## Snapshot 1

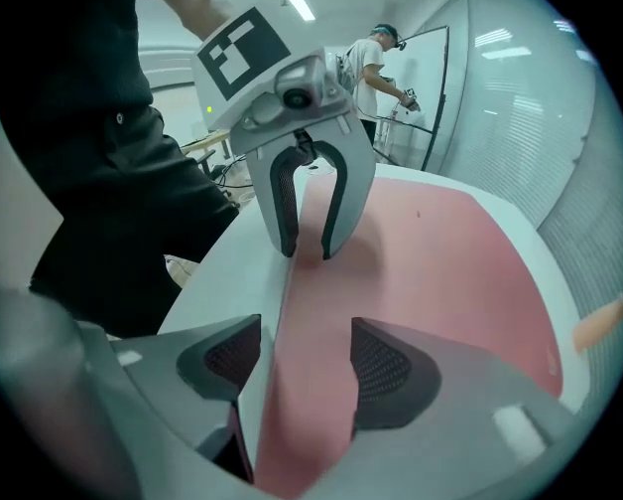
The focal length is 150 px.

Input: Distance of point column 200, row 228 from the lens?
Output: 28.0 centimetres
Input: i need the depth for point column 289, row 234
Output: 13.3 centimetres
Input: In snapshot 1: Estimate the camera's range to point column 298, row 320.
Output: 12.2 centimetres
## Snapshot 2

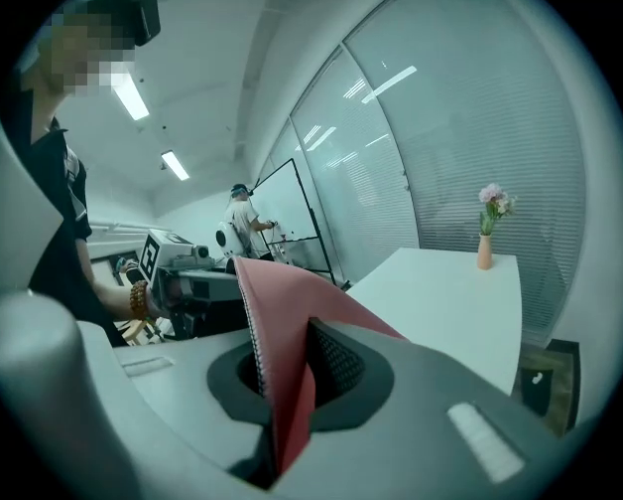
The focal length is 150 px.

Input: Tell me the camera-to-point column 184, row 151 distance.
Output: 259.2 centimetres
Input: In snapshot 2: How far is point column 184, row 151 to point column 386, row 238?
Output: 464.9 centimetres
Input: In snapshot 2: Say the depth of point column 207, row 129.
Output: 227.5 centimetres
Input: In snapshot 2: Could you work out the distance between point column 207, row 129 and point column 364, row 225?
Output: 374.5 centimetres
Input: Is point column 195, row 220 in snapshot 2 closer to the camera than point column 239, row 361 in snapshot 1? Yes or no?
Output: no
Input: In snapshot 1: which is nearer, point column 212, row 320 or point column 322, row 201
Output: point column 212, row 320
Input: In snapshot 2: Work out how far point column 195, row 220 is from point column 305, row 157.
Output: 400.7 centimetres
